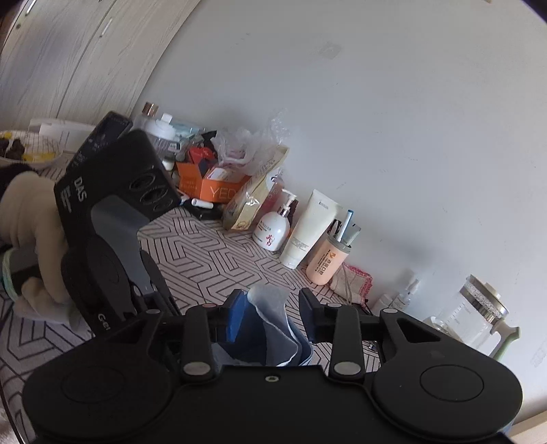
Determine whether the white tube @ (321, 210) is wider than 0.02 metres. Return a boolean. True
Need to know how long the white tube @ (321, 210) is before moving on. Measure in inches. Approx. 7 inches.
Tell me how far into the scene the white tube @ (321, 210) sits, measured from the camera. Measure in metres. Approx. 0.55 metres.
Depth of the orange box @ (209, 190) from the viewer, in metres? Approx. 0.60 metres.
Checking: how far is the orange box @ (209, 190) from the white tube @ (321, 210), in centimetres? Approx. 27 centimetres.
